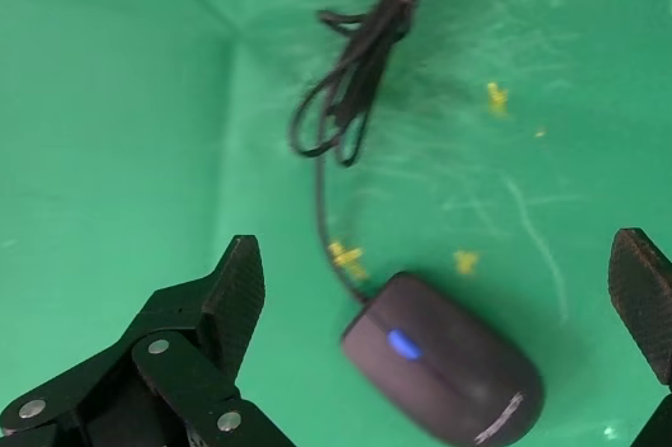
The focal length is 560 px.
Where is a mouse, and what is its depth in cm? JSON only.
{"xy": [443, 358], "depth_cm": 25.5}
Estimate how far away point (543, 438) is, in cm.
29.4
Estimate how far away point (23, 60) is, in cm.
21.1
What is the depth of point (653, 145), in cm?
26.0
